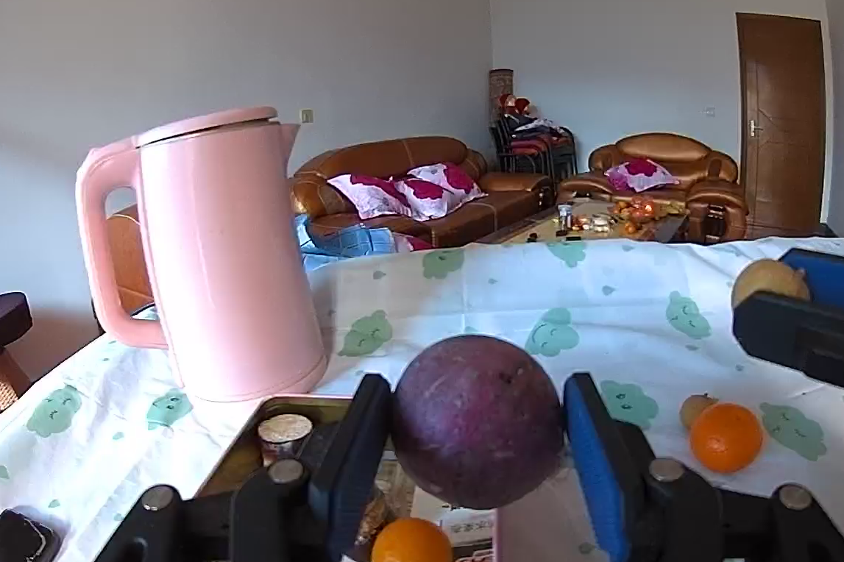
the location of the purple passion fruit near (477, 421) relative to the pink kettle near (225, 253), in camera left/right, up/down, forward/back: 177mm to the right, 46mm down and 184mm back
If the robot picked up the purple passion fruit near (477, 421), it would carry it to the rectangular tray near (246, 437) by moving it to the left in the frame.
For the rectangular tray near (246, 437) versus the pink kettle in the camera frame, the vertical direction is down.
